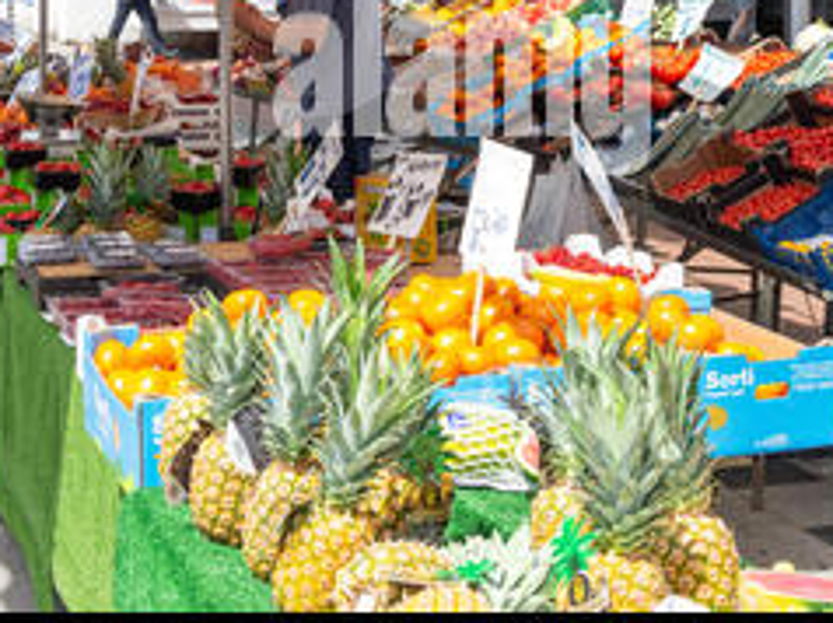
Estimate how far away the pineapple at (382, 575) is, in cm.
230.9
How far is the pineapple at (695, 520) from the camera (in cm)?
242.4
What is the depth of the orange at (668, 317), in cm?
382.6
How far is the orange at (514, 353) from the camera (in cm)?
357.4
